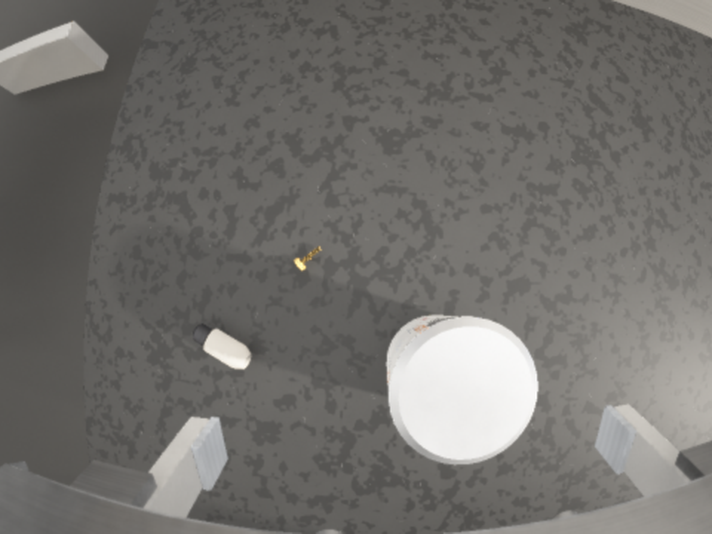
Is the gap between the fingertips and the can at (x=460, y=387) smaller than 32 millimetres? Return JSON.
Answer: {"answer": false}
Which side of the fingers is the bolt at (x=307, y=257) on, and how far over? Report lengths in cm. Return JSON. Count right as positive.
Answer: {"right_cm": -6.1}
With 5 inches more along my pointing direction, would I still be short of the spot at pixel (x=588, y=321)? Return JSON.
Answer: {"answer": true}
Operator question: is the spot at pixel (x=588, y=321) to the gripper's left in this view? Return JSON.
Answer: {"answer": false}
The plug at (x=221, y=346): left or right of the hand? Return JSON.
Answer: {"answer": "left"}
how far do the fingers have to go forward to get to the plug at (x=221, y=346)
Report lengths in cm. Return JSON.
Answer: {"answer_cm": 16.3}
